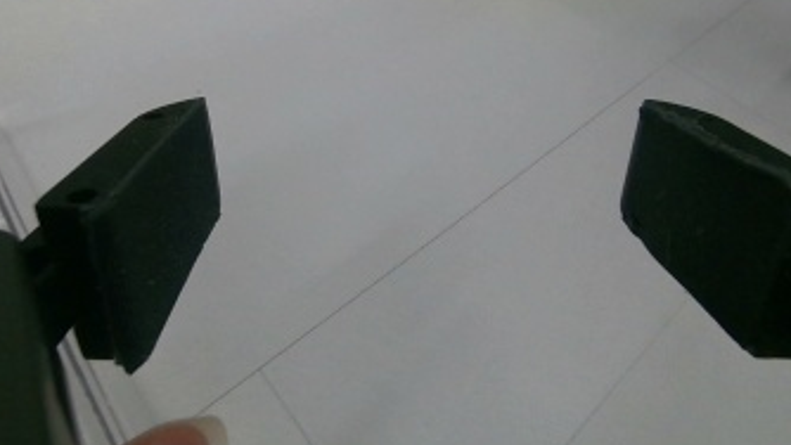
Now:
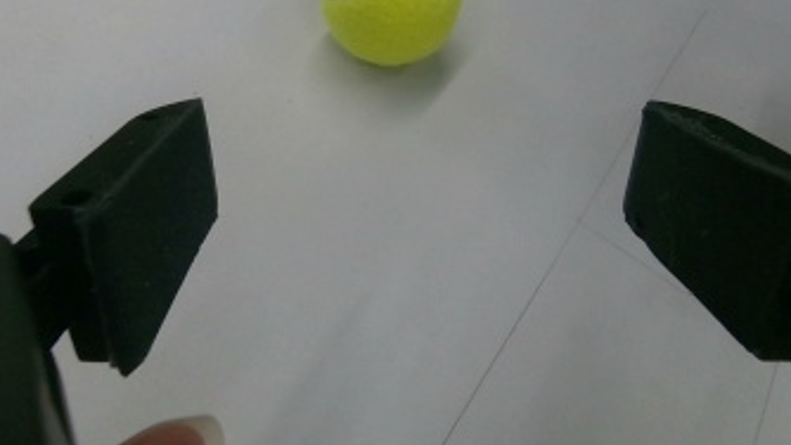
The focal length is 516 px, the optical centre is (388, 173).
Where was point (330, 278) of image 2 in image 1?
[500, 56]
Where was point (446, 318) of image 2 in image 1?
[573, 87]
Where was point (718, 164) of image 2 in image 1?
on the gripper
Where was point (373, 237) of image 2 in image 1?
[528, 44]
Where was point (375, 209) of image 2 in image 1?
[530, 32]
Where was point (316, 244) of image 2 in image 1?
[492, 41]
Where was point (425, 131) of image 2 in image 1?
[565, 3]
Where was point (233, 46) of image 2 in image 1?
out of view
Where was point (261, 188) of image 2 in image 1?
[459, 11]
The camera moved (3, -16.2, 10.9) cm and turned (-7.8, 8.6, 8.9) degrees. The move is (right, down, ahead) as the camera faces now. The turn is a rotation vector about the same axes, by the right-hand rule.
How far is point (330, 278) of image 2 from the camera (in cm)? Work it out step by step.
Match in image 1: (500, 56)
Lens distortion: small
Without the rotation = (500, 56) rotated by (7.8, -8.6, -8.9) degrees = (399, -28)
Disparity in y = -28 - 278 = -306 px
Pixels from centre = -28 - 173 = -201 px
Depth = (focal length * move down - pixels from centre * move ahead) / disparity = (516 * (-16.2) - (-201) * 10.9) / (-306) = (-8359.2 - (-2190.9)) / (-306) = -6168.3 / (-306) = 20.2 cm
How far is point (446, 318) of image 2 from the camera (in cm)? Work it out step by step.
Match in image 1: (573, 87)
Lens distortion: small
Without the rotation = (573, 87) rotated by (7.8, -8.6, -8.9) degrees = (474, -4)
Disparity in y = -4 - 318 = -322 px
Pixels from centre = -4 - 173 = -177 px
Depth = (focal length * move down - pixels from centre * move ahead) / disparity = (516 * (-16.2) - (-177) * 10.9) / (-322) = (-8359.2 - (-1929.3)) / (-322) = -6429.9 / (-322) = 20.0 cm
